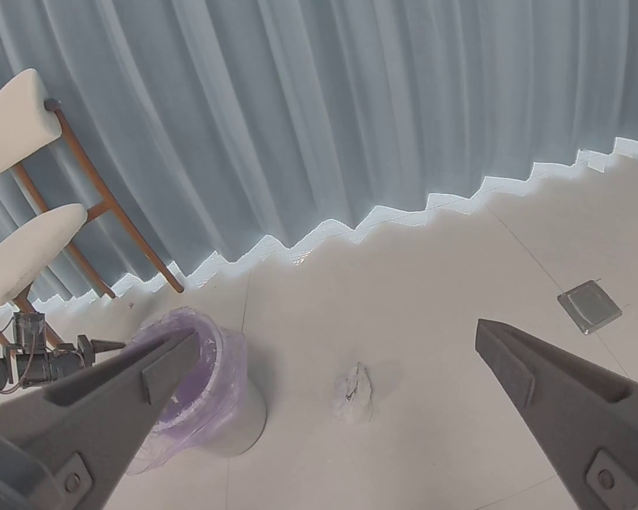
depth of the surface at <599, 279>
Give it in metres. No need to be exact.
Its depth is about 0.57 m.
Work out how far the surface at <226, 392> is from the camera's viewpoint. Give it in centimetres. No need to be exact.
The surface at <226, 392> sits about 46 cm away.
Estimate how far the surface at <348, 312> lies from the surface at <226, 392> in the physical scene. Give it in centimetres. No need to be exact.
Somewhere around 39 cm.
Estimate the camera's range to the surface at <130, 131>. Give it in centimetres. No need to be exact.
Depth: 72 cm.
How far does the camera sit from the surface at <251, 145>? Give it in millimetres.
I'd estimate 733 mm.
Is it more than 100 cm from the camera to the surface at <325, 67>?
No
